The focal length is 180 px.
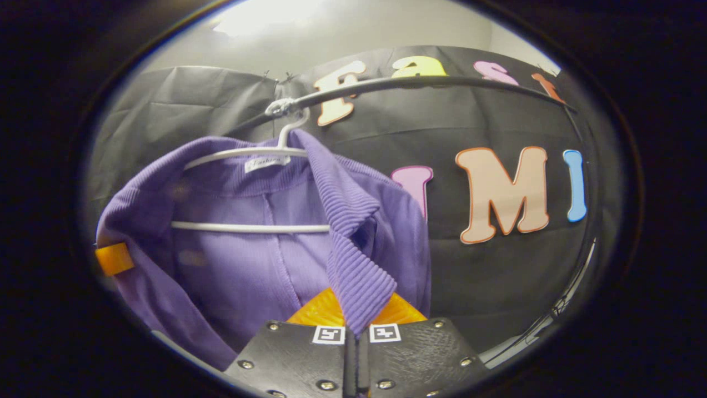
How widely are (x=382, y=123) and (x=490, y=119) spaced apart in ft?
1.28

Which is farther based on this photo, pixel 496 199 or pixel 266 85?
pixel 266 85

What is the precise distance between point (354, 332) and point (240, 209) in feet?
0.61

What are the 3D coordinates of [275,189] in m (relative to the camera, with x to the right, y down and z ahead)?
(-0.093, -0.013, 0.199)

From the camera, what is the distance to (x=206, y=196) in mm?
165

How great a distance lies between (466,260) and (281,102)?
62.4 centimetres

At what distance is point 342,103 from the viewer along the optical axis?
2.067 ft

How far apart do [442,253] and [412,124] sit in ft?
1.55

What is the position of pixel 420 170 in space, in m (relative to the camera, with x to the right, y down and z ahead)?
(0.201, -0.098, 0.501)

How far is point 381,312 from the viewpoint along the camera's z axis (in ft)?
0.28

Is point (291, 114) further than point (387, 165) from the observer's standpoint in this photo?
No

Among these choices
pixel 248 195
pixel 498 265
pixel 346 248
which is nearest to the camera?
pixel 346 248

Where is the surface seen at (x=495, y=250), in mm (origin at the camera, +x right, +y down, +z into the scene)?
(431, 174, 394)

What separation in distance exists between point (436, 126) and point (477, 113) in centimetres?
17.9

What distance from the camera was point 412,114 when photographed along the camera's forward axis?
0.52 metres

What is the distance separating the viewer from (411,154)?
0.52 m

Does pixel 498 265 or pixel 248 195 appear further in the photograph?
pixel 498 265

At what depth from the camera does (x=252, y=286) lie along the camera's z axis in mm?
142

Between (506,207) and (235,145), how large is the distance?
2.127 ft

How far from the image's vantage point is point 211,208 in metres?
0.16

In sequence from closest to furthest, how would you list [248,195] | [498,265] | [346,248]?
[346,248] < [248,195] < [498,265]

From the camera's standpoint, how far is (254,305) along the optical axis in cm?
13.5

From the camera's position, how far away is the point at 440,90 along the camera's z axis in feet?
1.59
